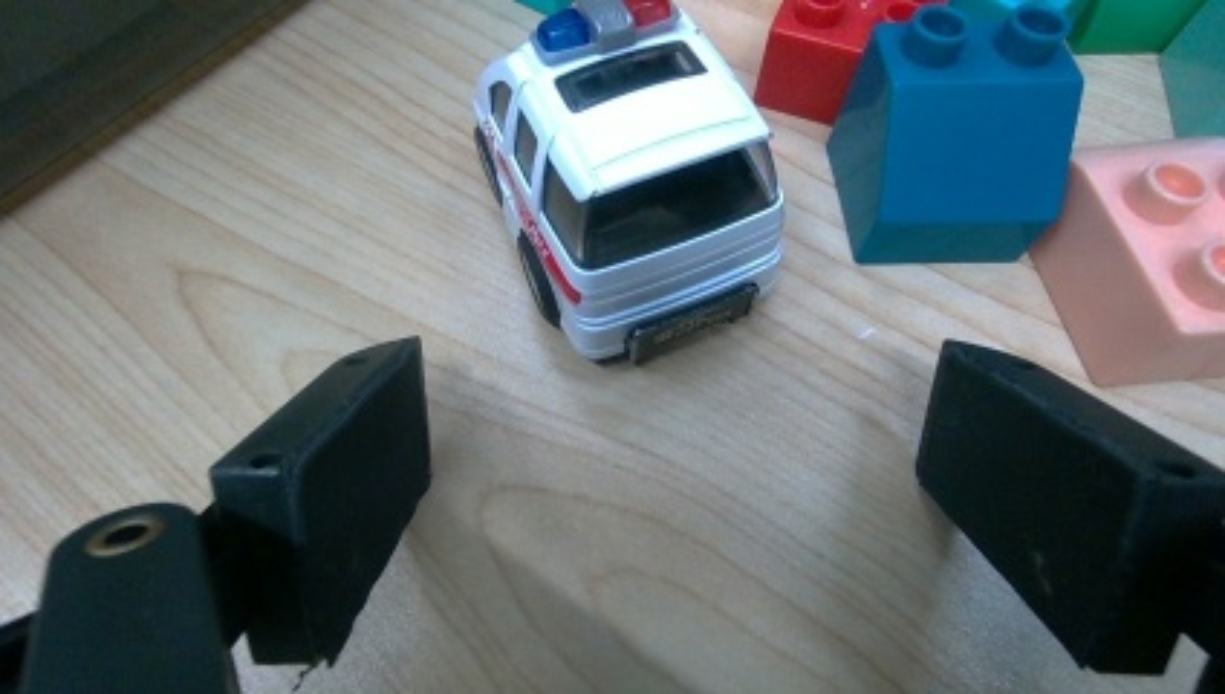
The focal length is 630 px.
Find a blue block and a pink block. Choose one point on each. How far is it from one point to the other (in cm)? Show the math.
Blue block: at (957, 137), depth ≈ 10.5 cm
Pink block: at (1157, 261), depth ≈ 9.6 cm
Gap in the image plane ≈ 3.4 cm
Depth gap = 10.5 - 9.6 = 0.9 cm
Distance = √(gap in the image plane² + depth gap²) = √(3.4² + 0.9²) = 3.5 cm
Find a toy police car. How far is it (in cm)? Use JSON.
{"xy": [628, 174], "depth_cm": 8.1}
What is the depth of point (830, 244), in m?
0.122
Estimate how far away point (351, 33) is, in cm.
15.3
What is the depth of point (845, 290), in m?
0.117
